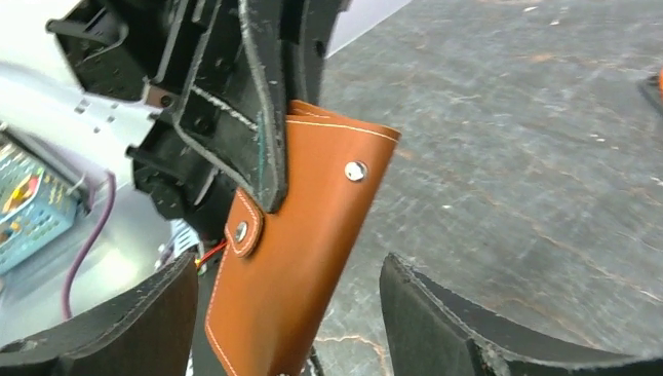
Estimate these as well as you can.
Along the camera's viewing axis, the spot at [278, 368] is 5.7 inches out.
The distance between the camera and the spot at [402, 336] comes out to 4.7 inches.
Along the optical axis, the spot at [444, 10] is offset behind the spot at [464, 248] by 9.9 inches.
The direct distance between the spot at [184, 124] and the spot at [464, 248] works out to 10.0 inches.
The estimated depth of the spot at [184, 124] from the camera is 8.2 inches.
The camera is separated from the spot at [249, 114] by 7.4 inches.
The distance from the spot at [444, 10] to the spot at [250, 65] is 19.6 inches.
